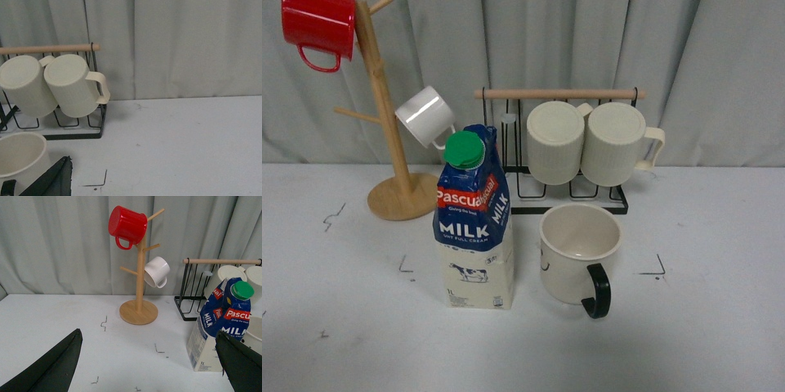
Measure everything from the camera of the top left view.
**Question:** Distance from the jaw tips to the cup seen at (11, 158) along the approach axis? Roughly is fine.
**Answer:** 0.23 metres.

